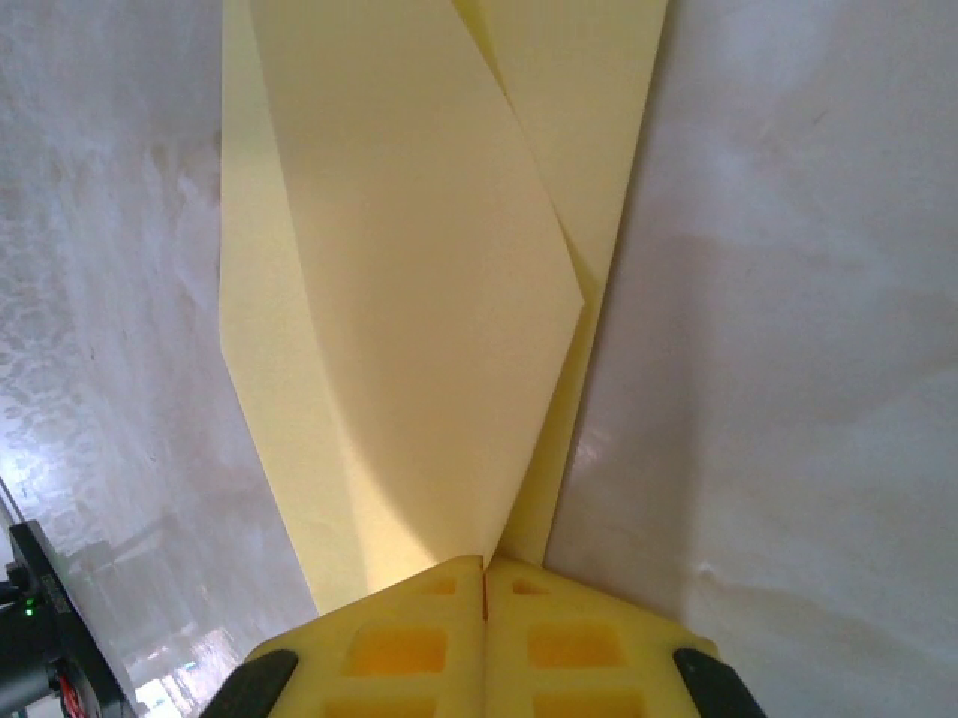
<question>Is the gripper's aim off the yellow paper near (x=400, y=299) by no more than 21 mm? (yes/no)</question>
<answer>no</answer>
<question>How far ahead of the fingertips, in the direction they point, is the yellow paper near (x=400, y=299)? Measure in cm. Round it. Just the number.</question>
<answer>2</answer>
